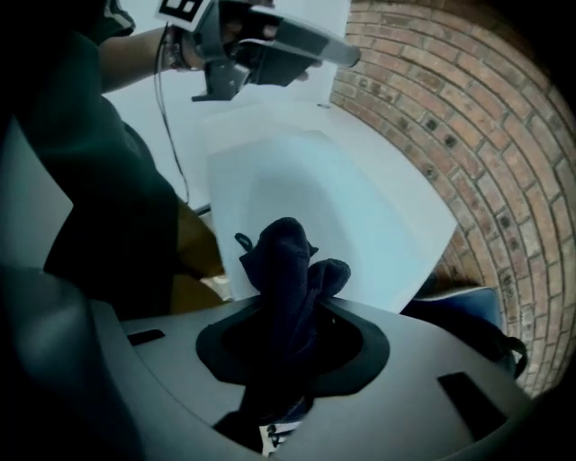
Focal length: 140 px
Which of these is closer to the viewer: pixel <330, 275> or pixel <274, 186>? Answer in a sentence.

Of pixel <330, 275> and pixel <274, 186>, the one in front from the camera's view is pixel <330, 275>.

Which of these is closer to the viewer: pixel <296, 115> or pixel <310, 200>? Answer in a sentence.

Of pixel <296, 115> and pixel <310, 200>, the one in front from the camera's view is pixel <310, 200>.

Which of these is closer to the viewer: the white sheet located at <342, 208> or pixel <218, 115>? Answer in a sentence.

Of the white sheet located at <342, 208> and pixel <218, 115>, the one in front from the camera's view is the white sheet located at <342, 208>.

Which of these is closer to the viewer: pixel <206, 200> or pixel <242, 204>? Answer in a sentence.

Of pixel <206, 200> and pixel <242, 204>, the one in front from the camera's view is pixel <242, 204>.

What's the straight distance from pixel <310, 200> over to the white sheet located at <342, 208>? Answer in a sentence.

Going straight from pixel <310, 200> to the white sheet located at <342, 208> covers 4.4 centimetres.

